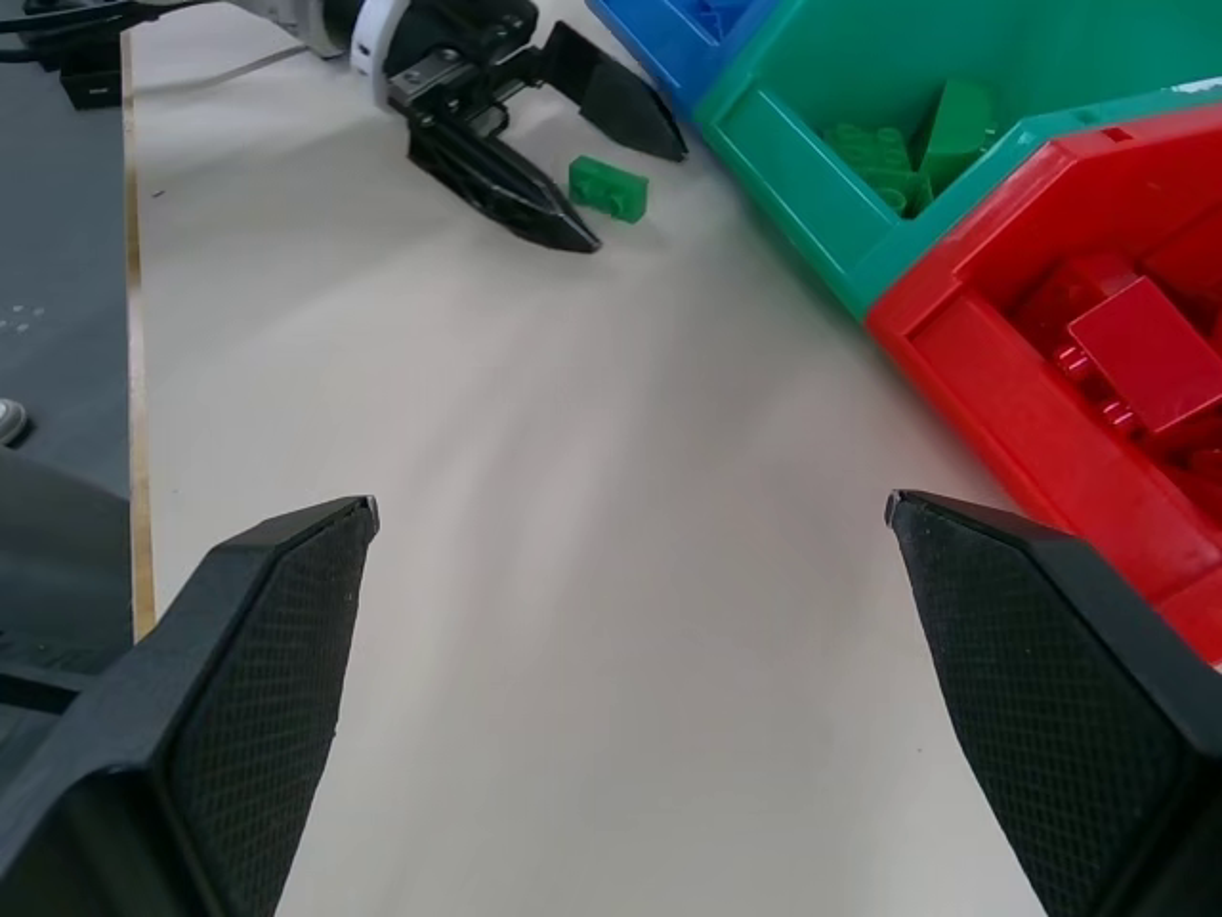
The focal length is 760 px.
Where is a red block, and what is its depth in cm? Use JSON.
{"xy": [1104, 209], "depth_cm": 21.0}
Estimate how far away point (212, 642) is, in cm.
6.3
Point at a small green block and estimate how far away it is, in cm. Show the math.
Pixel: (600, 186)
Endpoints: (570, 176), (645, 203)
Apparent size = √((645 − 570)² + (203 − 176)²) = 80 px
Actual size ≈ 3.2 cm
Depth = focal length × actual size ÷ apparent size = 760 × 3.2 ÷ 80 = 30.4 cm
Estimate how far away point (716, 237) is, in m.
0.291
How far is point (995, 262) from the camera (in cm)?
21.2
